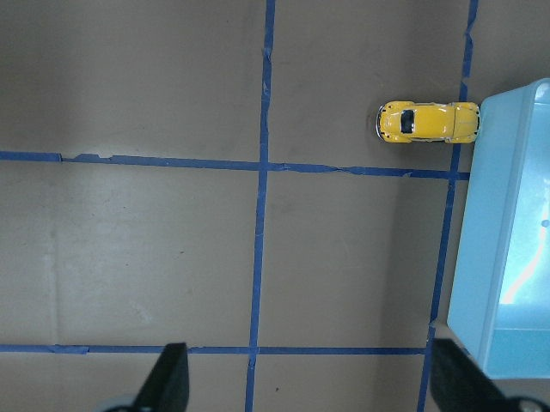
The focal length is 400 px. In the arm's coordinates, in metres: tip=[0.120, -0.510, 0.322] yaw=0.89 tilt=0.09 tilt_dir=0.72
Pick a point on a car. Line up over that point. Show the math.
Car: at (404, 122)
Where the gripper would land: (263, 219)
Error right in the picture ≈ 0.159 m
Error up in the picture ≈ 0.112 m
Picture right, in the arm's axes = (cos(yaw), sin(yaw)) = (cos(0.89), sin(0.89)) = (0.629, 0.777)
Picture up, in the arm's axes = (-sin(yaw), cos(yaw)) = (-0.777, 0.629)
Move = error right × picture right + error up × picture up = 0.159 × (0.629, 0.777) + 0.112 × (-0.777, 0.629) = (0.013, 0.194) m
Target = tip + move = (0.120, -0.510) + (0.013, 0.194) = (0.133, -0.316) m
Distance to move = √(0.013² + 0.194²) = 0.194 m
Already lined up (within 0.02 m)? 0.194 ≥ 0.02, so no
